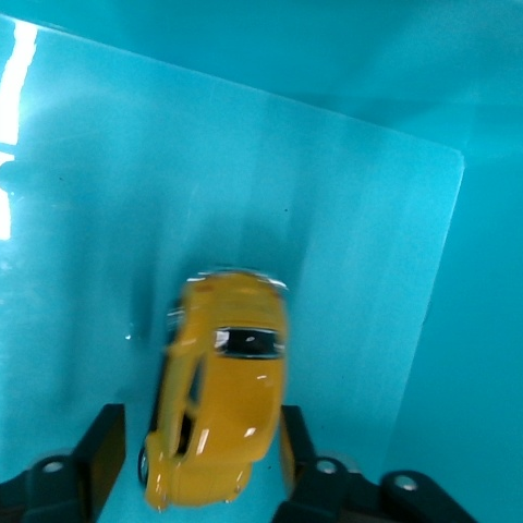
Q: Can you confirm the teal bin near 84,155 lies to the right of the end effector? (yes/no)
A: No
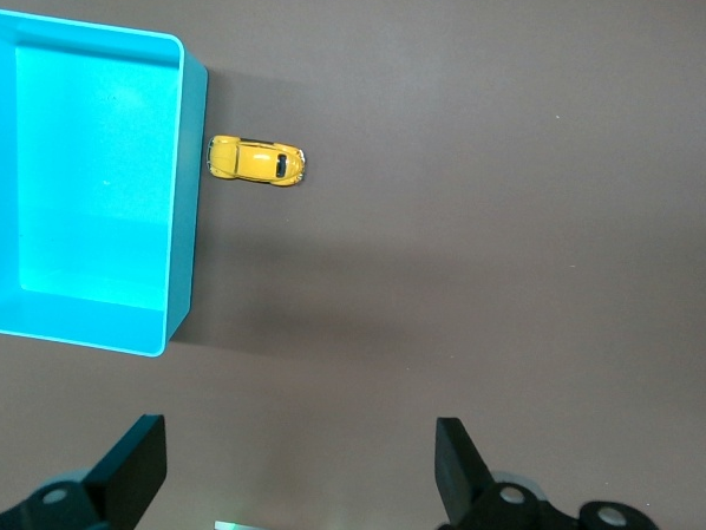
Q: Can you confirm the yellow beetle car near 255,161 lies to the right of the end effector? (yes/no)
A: No
